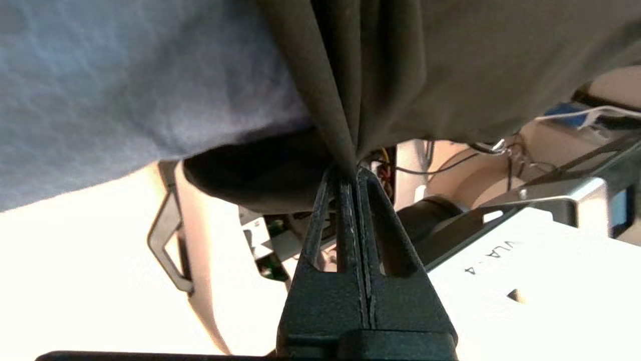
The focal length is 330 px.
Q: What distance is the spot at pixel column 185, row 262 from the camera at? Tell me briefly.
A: Around 0.554 m.
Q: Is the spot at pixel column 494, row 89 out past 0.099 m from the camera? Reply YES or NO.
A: YES.
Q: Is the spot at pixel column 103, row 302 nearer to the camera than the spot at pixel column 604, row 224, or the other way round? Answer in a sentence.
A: Pretty sure it's the spot at pixel column 604, row 224.
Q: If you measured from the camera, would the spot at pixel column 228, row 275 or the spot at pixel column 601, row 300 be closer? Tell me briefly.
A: The spot at pixel column 601, row 300.
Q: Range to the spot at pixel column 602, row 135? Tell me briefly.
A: Close to 1.080 m.
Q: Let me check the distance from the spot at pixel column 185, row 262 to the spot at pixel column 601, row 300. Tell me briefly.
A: Close to 0.543 m.
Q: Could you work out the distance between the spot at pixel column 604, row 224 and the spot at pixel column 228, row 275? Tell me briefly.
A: Straight line: 0.528 m.
